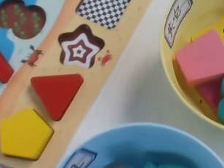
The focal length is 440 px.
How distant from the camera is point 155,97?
310 millimetres

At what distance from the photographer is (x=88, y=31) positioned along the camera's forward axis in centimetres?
33.1

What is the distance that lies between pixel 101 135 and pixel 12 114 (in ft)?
0.29

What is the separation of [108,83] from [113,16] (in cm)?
5.3

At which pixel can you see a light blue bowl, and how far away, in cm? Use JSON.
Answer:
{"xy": [95, 142], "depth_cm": 26.0}

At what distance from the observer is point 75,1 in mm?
339

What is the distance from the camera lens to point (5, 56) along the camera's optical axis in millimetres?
332

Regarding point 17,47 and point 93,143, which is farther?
point 17,47

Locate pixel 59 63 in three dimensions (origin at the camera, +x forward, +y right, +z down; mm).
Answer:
(326, -38, -15)

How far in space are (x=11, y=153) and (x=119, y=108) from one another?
0.08 m

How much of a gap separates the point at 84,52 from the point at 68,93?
0.112 ft

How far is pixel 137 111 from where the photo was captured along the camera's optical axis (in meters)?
0.31

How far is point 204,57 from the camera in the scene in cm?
28.6

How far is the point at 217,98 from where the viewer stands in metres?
0.29

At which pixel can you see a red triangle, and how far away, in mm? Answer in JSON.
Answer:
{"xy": [56, 95], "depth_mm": 314}

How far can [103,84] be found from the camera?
0.32m

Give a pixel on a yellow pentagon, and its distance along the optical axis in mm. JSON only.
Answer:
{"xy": [24, 134], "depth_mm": 305}

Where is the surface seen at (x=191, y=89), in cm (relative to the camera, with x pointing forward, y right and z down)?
(30.1, 5.5, 0.4)

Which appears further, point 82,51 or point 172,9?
point 82,51

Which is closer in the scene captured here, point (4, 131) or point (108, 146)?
point (108, 146)
